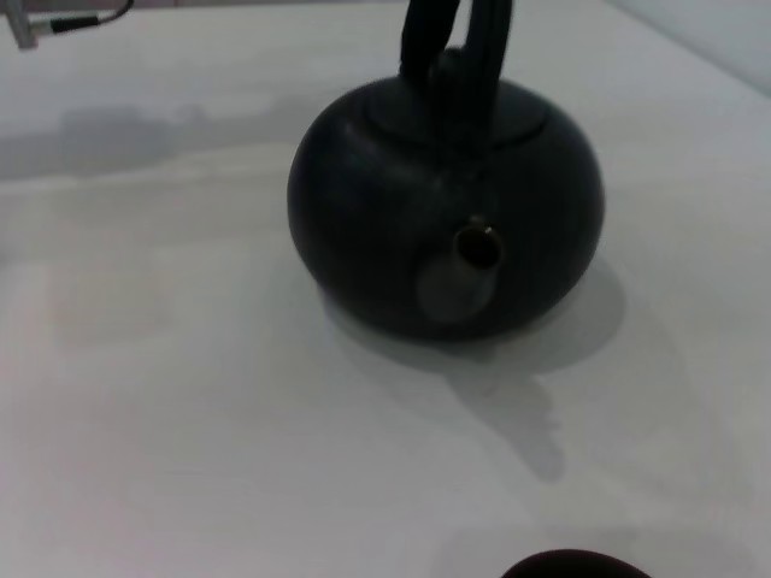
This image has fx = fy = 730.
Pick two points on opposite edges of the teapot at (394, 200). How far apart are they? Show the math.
True size ≈ 11.6 cm
Opposite edges: (299, 252), (561, 112)
Size in pixels = sqrt((561 - 299)^2 + (252 - 112)^2) = 297 px
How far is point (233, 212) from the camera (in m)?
0.371
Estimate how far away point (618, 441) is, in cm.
25.7
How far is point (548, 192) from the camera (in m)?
0.259
